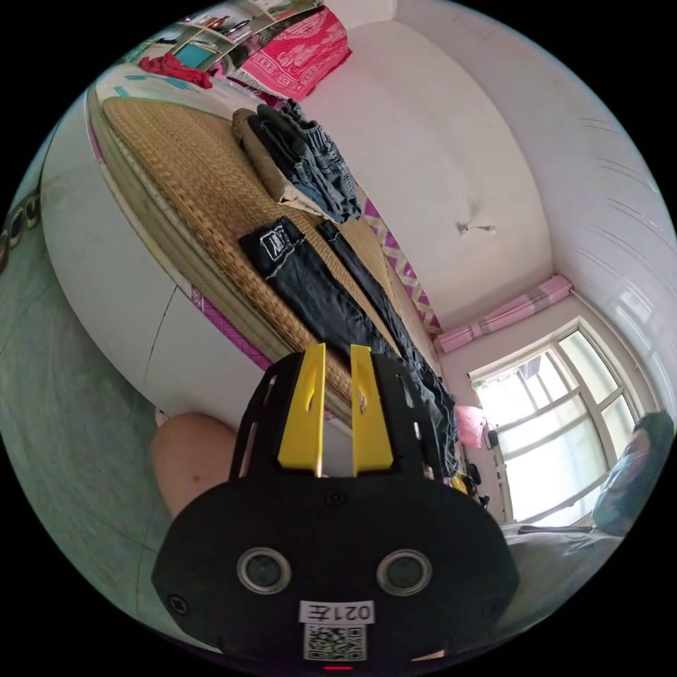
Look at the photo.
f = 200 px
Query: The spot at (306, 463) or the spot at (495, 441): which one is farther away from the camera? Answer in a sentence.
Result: Comparing how far the spot at (306, 463) and the spot at (495, 441) are from the camera, the farther is the spot at (495, 441).
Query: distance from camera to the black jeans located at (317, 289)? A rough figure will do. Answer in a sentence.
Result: The depth of the black jeans located at (317, 289) is 274 millimeters.
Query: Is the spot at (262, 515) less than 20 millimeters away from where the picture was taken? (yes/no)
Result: No.
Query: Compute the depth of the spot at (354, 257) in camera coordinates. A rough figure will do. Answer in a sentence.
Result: In this image, the depth of the spot at (354, 257) is roughly 538 millimeters.
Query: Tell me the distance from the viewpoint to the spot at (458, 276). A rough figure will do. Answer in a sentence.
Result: The camera sees the spot at (458, 276) at a depth of 1925 millimeters.
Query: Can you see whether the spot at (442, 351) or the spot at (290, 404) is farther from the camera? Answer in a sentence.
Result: Comparing the spot at (442, 351) with the spot at (290, 404), the object at greater depth is the spot at (442, 351).
